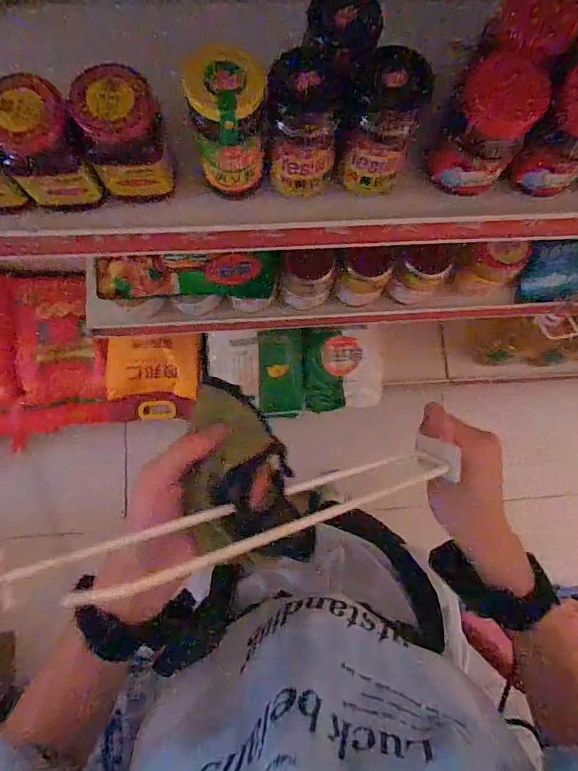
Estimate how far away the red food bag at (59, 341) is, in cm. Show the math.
Edges: (58, 276), (58, 404)
Real size ≈ 37.1 cm
Size in pixels = 404 - 276 = 128 px
Focal length ≈ 420 px
Depth = focal length × real size / size in pixels = 420 × 37.1 / 128 = 121.7 cm
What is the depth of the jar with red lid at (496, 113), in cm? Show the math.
Edges: (528, 56), (442, 190)
Real size ≈ 15.8 cm
Size in pixels = √((528 - 442)² + (190 - 56)²) = 159 px
Depth = focal length × real size / size in pixels = 420 × 15.8 / 159 = 41.7 cm
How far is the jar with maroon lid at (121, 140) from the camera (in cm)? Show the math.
Edges: (96, 65), (151, 201)
Real size ≈ 13.9 cm
Size in pixels = √((151 - 96)² + (201 - 65)²) = 147 px
Depth = focal length × real size / size in pixels = 420 × 13.9 / 147 = 39.7 cm
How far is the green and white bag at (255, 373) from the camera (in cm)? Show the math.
Edges: (208, 373), (303, 373)
Real size ≈ 27.0 cm
Size in pixels = 303 - 208 = 95 px
Depth = focal length × real size / size in pixels = 420 × 27.0 / 95 = 119.4 cm
